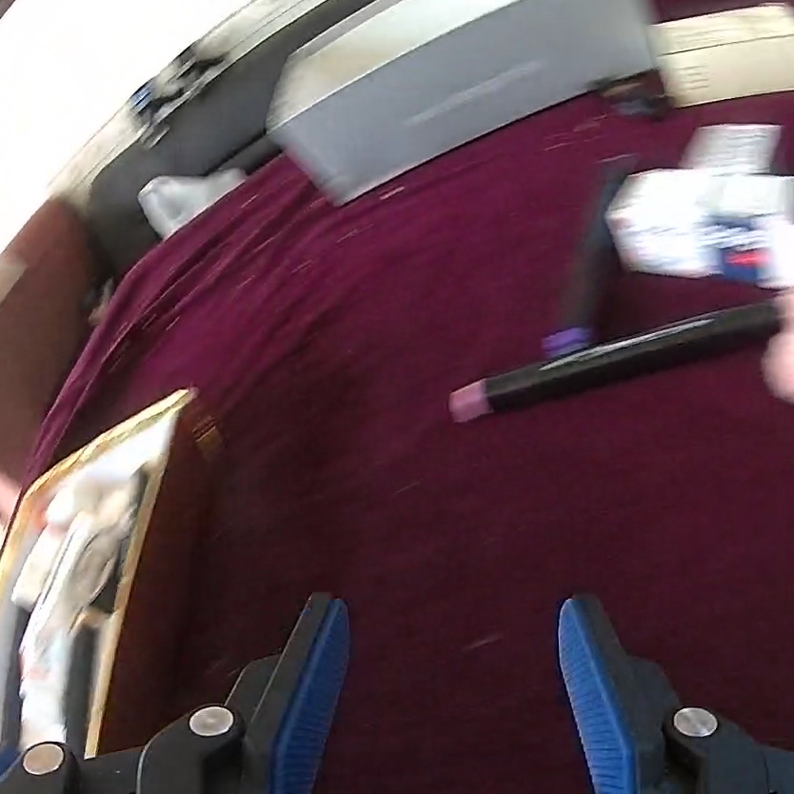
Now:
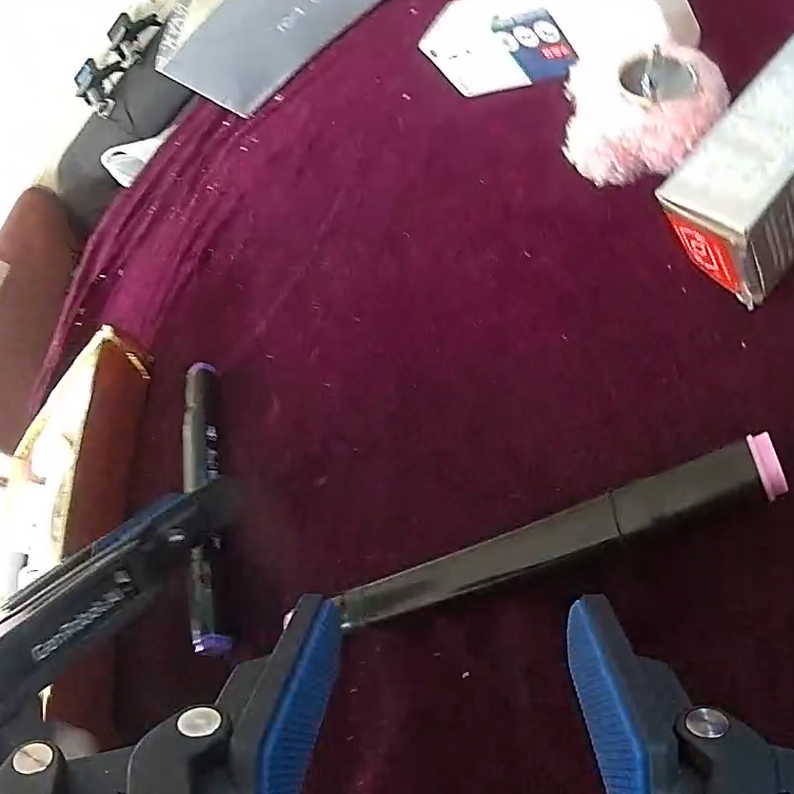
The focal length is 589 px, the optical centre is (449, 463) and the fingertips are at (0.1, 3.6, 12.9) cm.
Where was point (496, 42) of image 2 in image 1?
[697, 230]
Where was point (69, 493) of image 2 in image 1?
[114, 560]
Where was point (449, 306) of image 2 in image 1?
[635, 492]
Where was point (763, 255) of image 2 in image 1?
out of view
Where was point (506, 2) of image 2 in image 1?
[711, 192]
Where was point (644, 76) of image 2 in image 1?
out of view
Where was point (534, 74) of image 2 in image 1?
[711, 269]
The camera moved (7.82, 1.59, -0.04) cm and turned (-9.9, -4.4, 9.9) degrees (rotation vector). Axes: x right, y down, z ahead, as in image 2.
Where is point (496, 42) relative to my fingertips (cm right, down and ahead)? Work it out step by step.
In image 1: (697, 230)
Lens distortion: too large to triangulate
Depth ≈ 18.5 cm
Right of the camera ≈ 1.8 cm
Down from the camera ≈ -16.3 cm
From the fingertips = (right, down, depth) - fingertips = (1.8, -16.3, 18.5) - (0.1, 3.6, 12.9) = (1.7, -19.9, 5.6) cm
Between the fingers? no
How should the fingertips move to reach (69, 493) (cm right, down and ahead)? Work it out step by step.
In image 1: (114, 560)
Lens distortion: too large to triangulate
Depth ≈ 27.6 cm
Right of the camera ≈ -21.0 cm
Down from the camera ≈ 1.7 cm
From the fingertips = (right, down, depth) - fingertips = (-21.0, 1.7, 27.6) - (0.1, 3.6, 12.9) = (-21.1, -1.9, 14.7) cm
Between the fingers? no
